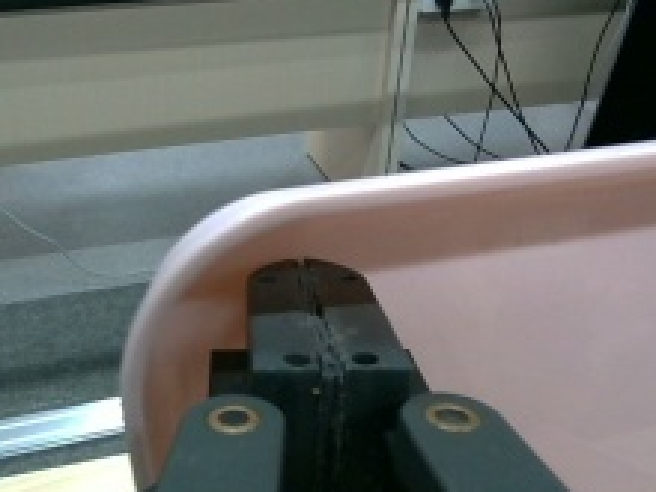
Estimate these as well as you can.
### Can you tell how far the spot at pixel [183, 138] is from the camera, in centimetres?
around 147.5 centimetres

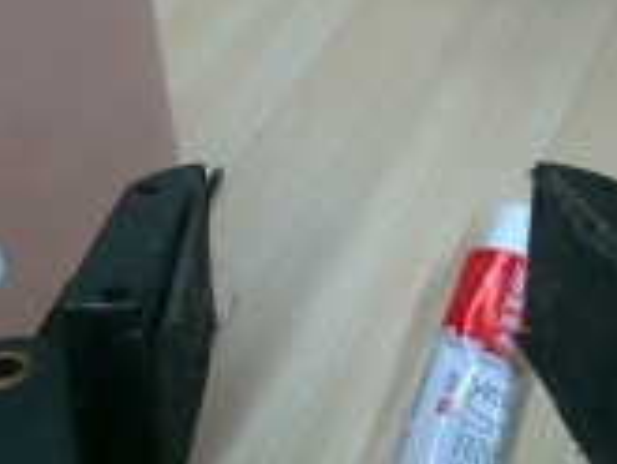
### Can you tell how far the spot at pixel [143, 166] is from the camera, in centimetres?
around 19.2 centimetres

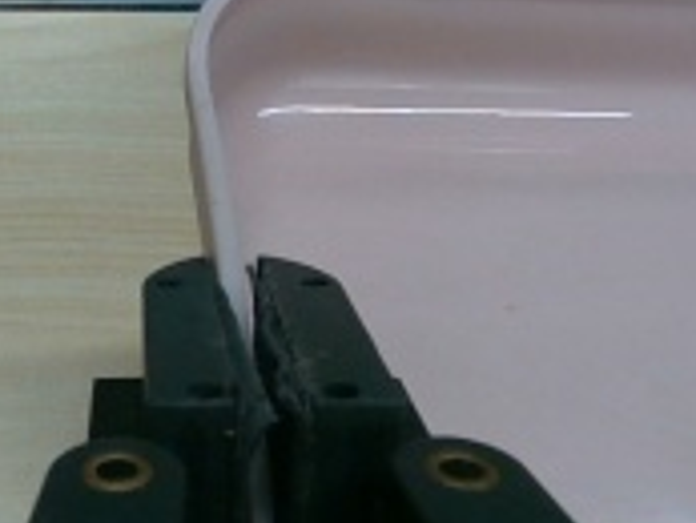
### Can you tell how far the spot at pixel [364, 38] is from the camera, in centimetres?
around 17.9 centimetres

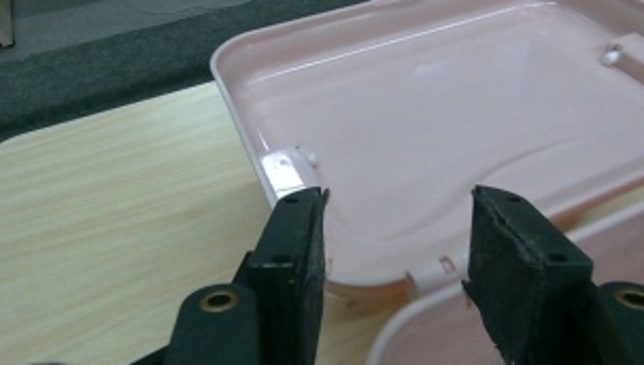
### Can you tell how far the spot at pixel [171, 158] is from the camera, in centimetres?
around 32.2 centimetres

